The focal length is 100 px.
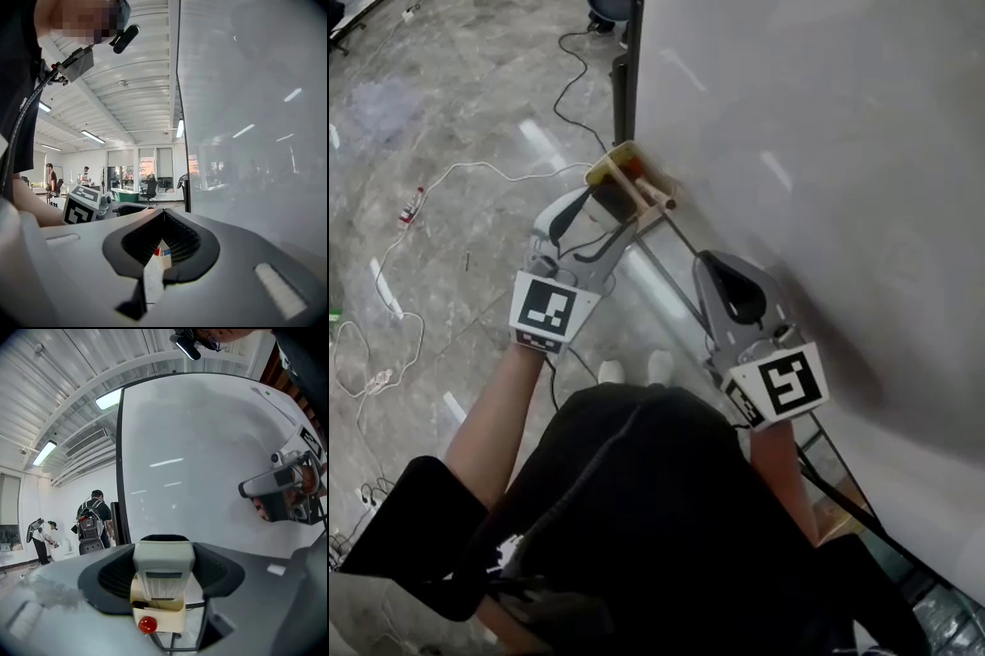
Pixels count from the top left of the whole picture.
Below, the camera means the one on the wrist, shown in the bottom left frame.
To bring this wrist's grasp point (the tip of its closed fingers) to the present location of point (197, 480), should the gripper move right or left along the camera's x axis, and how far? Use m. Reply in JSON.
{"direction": "right", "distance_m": 0.076}

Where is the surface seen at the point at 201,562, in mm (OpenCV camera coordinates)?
(38, 70, 81)

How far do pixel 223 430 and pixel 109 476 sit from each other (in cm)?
230.0

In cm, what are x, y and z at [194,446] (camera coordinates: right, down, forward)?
(8.3, -12.3, 23.7)

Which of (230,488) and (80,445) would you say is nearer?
(230,488)

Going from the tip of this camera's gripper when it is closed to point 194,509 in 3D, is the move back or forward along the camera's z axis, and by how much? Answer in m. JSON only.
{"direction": "forward", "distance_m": 0.108}

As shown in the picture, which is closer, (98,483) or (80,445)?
(80,445)

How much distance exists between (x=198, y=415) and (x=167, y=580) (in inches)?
15.34

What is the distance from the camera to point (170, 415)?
25.7 centimetres

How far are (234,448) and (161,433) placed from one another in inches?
8.37

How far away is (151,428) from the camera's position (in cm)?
25.7

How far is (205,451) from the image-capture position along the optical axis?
9.13 inches

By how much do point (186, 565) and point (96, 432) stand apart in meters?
2.188

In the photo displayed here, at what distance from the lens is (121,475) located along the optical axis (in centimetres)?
23.9

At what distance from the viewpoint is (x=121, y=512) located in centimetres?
22.3

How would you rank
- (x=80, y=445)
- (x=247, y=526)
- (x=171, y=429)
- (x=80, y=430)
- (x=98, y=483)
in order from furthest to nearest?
1. (x=98, y=483)
2. (x=80, y=445)
3. (x=80, y=430)
4. (x=171, y=429)
5. (x=247, y=526)

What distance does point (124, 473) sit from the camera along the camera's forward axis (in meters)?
0.241

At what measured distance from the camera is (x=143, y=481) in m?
0.236

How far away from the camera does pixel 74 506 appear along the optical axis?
6.647 ft

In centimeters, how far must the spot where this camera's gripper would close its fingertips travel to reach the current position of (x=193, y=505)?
13.0

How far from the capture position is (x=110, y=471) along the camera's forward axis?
80.53 inches

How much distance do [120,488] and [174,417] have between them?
26.5 cm

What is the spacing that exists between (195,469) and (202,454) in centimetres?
4.7

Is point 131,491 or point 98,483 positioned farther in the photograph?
point 98,483

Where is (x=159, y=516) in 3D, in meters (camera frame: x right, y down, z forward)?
(-0.008, 0.056, 0.222)

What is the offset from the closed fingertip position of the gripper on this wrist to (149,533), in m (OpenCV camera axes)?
(-0.038, 0.044, 0.107)

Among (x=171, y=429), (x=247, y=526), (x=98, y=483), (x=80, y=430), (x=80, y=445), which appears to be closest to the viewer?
(x=247, y=526)
